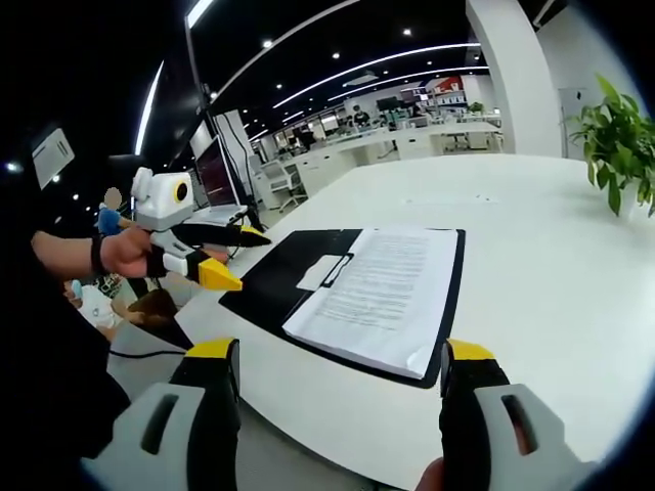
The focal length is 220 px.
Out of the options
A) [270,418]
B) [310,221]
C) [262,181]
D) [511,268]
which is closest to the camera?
[270,418]

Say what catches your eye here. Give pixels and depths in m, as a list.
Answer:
- folder [276, 281]: 0.459 m

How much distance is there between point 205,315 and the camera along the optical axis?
0.434 metres

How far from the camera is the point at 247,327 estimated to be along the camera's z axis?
1.177ft

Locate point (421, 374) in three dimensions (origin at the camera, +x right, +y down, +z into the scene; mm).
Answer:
(91, 133, 191)

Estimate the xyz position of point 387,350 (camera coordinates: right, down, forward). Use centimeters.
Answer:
(5.9, 11.5, 22.7)

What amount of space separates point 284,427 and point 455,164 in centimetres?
98.9

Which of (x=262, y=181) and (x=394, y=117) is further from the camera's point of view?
(x=394, y=117)

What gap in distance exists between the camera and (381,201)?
0.650 metres

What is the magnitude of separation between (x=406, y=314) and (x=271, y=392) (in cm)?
20.8

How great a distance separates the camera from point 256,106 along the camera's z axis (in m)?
4.291

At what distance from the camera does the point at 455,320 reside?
0.777 ft

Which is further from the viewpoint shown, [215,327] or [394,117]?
[394,117]

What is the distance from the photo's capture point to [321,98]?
476.1 cm

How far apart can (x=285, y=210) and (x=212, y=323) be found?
3233 mm

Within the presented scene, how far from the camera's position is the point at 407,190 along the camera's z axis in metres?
0.656

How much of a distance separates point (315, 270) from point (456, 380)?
0.375 metres

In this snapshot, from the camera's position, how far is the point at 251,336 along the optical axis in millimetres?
337
